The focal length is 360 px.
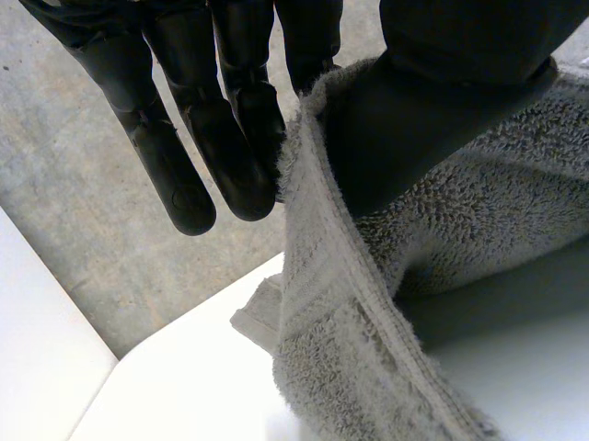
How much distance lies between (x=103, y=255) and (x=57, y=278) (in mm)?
80

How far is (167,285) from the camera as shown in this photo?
0.611 meters

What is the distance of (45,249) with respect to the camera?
1.873ft

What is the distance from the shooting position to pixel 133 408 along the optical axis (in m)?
0.408

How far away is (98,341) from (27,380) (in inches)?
6.63

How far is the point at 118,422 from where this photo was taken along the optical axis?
0.394 metres

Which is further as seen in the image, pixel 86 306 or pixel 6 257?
pixel 86 306

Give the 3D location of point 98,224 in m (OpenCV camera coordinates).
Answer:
(-0.318, 0.002, 0.582)

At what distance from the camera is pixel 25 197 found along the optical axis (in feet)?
1.832

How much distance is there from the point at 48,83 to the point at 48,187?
16.1cm

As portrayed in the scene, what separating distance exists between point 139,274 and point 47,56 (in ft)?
1.194

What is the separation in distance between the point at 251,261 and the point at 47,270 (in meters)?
0.318

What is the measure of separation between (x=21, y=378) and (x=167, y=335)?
19.7 cm

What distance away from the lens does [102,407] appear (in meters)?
0.448

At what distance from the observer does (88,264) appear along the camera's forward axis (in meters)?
0.585

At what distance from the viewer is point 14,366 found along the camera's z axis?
40.2 cm

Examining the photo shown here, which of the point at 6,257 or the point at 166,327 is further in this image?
the point at 166,327

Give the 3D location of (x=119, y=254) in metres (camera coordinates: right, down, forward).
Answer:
(-0.290, 0.052, 0.592)

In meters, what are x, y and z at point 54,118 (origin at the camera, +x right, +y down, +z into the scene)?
(-0.373, -0.164, 0.555)

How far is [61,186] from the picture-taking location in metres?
0.566
